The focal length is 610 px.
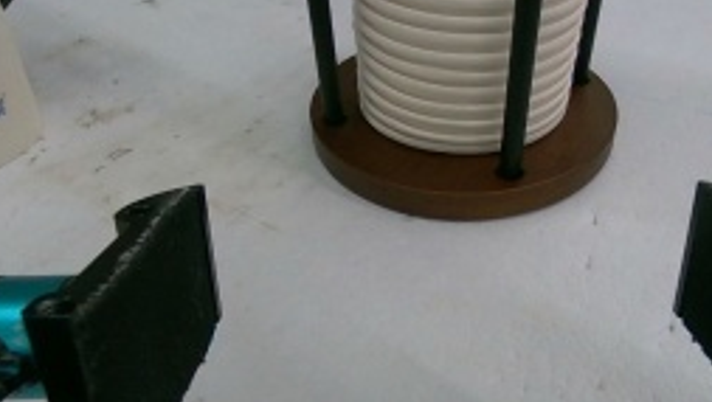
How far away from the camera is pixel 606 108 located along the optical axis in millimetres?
207

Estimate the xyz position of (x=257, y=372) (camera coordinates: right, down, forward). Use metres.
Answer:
(-0.024, 0.042, 0.148)

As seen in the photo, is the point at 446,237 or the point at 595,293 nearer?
the point at 595,293

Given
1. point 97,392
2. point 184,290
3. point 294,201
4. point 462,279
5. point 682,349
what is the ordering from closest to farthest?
point 97,392 < point 184,290 < point 682,349 < point 462,279 < point 294,201

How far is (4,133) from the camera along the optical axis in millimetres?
223

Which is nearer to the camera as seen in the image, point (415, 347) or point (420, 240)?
point (415, 347)

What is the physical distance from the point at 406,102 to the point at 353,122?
28mm

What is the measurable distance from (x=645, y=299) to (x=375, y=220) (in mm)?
80

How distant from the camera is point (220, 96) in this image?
0.25 m

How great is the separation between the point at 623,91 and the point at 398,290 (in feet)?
0.44

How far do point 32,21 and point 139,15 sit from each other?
0.178 ft

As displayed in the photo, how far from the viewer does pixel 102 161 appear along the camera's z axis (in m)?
0.23

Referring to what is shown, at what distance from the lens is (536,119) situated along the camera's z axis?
0.616 ft

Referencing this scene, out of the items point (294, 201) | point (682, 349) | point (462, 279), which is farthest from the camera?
point (294, 201)

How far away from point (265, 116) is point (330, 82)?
1.80 inches

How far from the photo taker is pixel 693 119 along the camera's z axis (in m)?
0.22

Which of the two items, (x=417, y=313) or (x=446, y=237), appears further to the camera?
(x=446, y=237)

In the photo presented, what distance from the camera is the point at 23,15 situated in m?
0.34

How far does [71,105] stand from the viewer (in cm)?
25.7

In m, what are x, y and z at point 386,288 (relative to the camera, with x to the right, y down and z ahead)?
(0.009, 0.024, 0.166)

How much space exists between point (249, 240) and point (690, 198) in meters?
0.14

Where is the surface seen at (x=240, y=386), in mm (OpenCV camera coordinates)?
(-27, 44, 145)

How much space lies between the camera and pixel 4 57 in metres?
0.22
